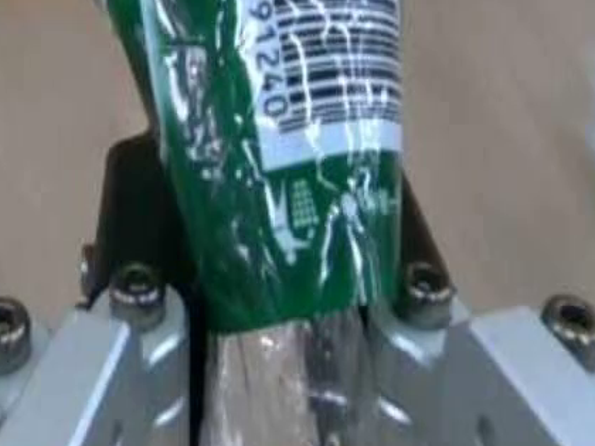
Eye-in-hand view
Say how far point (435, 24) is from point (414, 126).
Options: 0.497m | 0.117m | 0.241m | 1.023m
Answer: 0.117m
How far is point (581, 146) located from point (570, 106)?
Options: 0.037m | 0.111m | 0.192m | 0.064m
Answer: 0.037m
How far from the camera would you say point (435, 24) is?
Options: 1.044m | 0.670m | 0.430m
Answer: 0.670m
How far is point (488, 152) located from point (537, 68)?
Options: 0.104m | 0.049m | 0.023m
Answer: 0.104m
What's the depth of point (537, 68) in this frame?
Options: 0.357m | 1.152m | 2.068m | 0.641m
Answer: 0.641m
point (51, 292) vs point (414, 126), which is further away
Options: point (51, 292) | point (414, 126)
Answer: point (414, 126)
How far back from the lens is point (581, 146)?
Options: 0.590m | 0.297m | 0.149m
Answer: 0.590m
